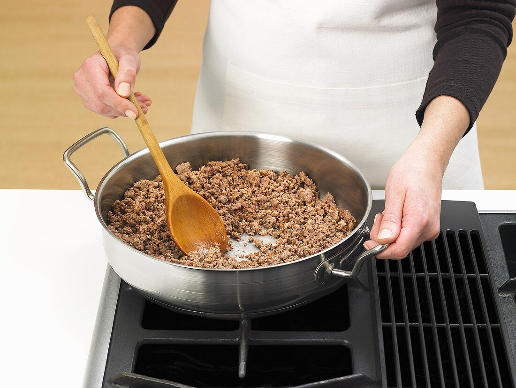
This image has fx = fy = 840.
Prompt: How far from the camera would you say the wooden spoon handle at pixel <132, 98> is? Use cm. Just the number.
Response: 89.8

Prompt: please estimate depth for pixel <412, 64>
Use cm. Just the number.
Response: 105.4

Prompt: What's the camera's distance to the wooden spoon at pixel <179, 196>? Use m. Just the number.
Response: 0.894

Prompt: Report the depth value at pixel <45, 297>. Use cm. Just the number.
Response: 85.4

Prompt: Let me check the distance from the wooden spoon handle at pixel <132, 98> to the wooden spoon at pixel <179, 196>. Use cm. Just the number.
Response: 11.6

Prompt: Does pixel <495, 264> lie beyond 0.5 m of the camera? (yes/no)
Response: Yes

